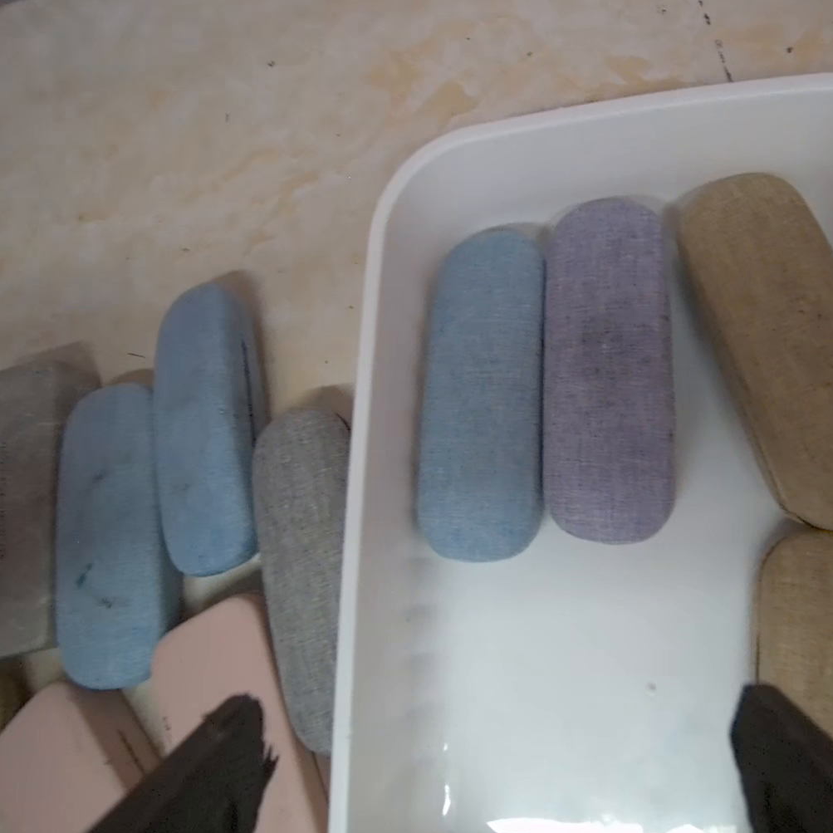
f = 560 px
Query: To center the gripper on the white tray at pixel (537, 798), go left or right?
Result: Right
Query: To center the gripper on the blue case at pixel (205, 362), go left or right?
Result: Left
Query: Would moving the gripper 20 centimetres in its pointing direction leave it still before the white tray?
Result: No
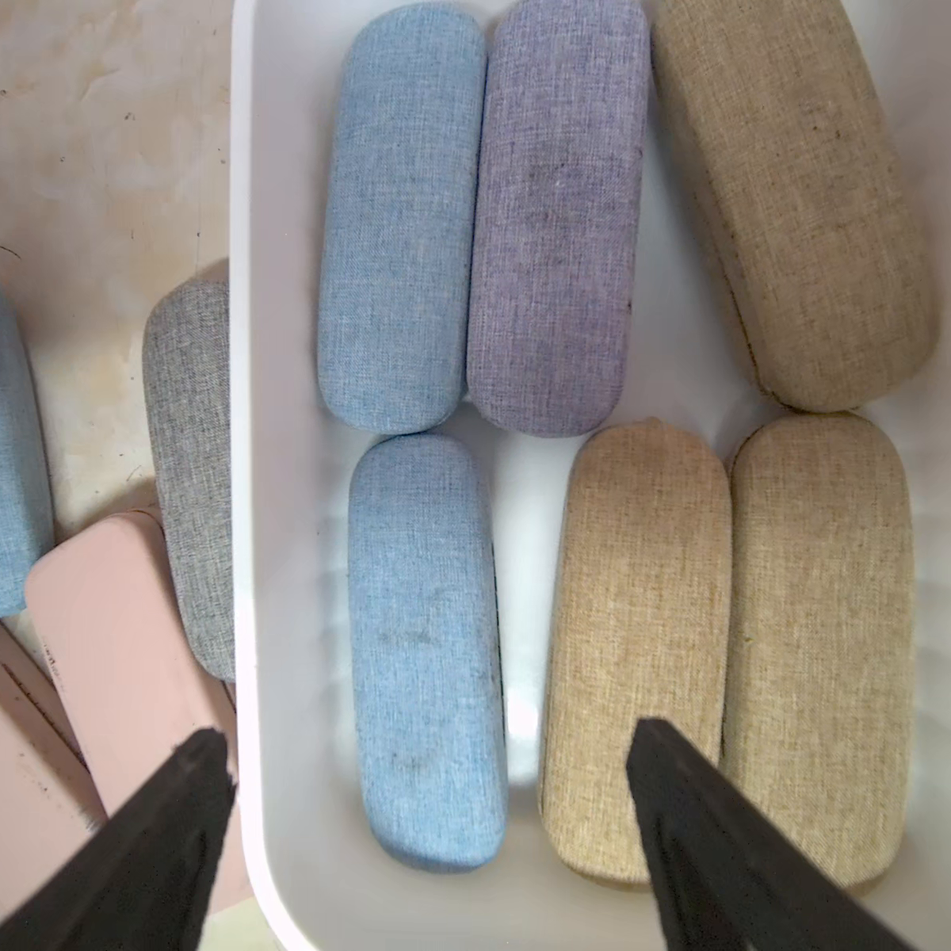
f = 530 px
Query: Would moving the gripper 30 centimetres in its pointing direction leave it still before the blue case at pixel (418, 506)?
Result: No
